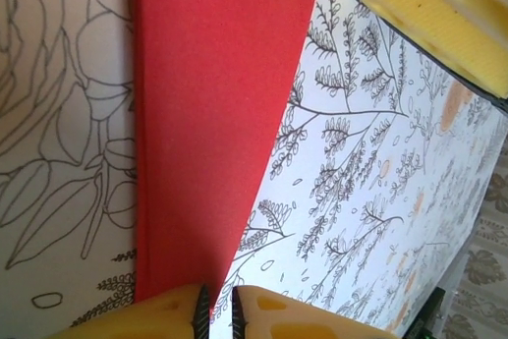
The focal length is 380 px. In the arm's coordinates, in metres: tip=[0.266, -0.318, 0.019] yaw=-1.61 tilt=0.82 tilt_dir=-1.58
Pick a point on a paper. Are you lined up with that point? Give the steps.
Paper: pixel (208, 103)
Going straight down, the gripper lands at: (209, 295)
Offset right in the image ≈ 0.001 m
Offset up in the image ≈ 0.049 m
Image right, in the arm's axes = (cos(yaw), sin(yaw)) = (cos(-1.61), sin(-1.61)) = (-0.039, -0.999)
Image up, in the arm's axes = (-sin(yaw), cos(yaw)) = (0.999, -0.039)
Move = offset right × image right + offset up × image up = 0.001 × (-0.039, -0.999) + 0.049 × (0.999, -0.039) = (0.049, -0.003) m
New position = tip + move = (0.266, -0.318) + (0.049, -0.003) = (0.315, -0.321) m
Length of the move = √(0.049² + (-0.003)²) = 0.049 m
Lined up (within 0.02 m)? 0.049 ≥ 0.02, so no
